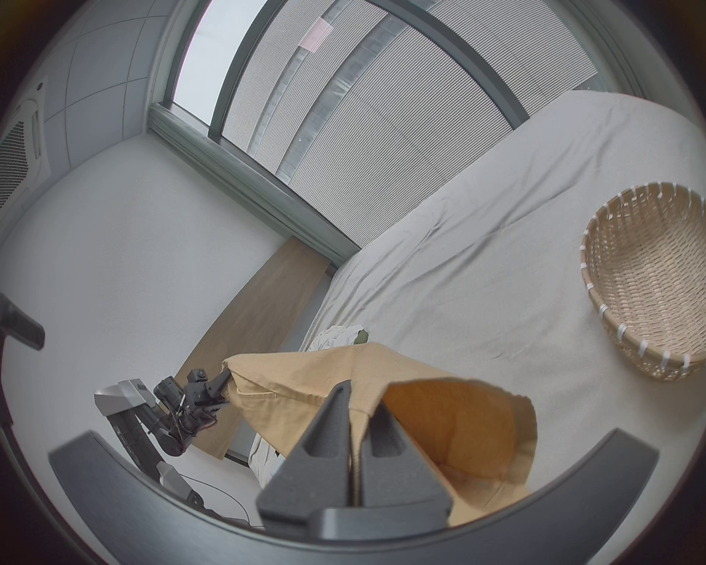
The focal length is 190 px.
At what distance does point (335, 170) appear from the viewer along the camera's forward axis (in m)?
1.173

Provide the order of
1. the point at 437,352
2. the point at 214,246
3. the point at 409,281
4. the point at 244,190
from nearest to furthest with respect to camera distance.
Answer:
the point at 437,352 < the point at 409,281 < the point at 214,246 < the point at 244,190

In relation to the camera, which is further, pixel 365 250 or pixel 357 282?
pixel 365 250

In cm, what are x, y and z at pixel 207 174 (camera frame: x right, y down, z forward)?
(-120.9, -90.6, 121.0)

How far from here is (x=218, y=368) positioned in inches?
31.32

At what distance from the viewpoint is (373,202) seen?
4.089ft

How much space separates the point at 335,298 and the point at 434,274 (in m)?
0.691

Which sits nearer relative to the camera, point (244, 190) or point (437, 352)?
point (437, 352)

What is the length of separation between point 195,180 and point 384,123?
1534 mm

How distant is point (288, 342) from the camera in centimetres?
112.9

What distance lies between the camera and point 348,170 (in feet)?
3.767

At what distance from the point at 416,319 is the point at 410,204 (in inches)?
37.57

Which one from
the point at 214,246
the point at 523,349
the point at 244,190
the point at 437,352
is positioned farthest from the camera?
the point at 244,190

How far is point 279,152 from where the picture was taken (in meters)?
1.180

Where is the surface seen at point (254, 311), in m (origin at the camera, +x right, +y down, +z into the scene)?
(-0.588, 0.166, 1.050)

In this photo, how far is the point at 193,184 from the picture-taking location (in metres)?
1.172

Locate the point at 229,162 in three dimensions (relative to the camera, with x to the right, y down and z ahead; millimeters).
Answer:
(-919, -897, 1111)

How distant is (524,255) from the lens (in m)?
0.296

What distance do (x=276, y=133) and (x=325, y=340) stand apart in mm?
1405

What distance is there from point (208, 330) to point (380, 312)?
2.970 feet

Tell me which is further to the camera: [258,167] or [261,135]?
[258,167]

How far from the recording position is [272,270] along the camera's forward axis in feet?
4.102

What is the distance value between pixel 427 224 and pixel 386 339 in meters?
0.533
